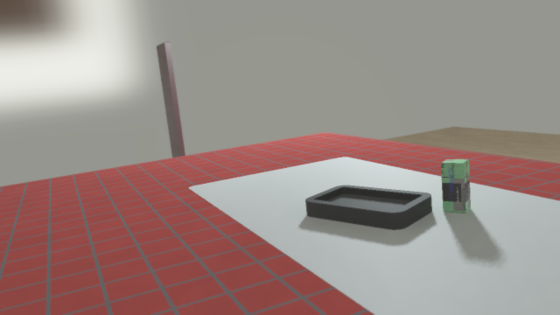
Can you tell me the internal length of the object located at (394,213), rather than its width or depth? 10.1 centimeters
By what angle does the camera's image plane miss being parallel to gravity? 10°
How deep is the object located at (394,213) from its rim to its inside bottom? 0.8 centimeters
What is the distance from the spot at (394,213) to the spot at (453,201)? 7.4 centimeters
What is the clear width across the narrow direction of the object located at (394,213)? 5.7 centimeters
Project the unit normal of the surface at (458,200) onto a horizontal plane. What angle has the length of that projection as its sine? 90°
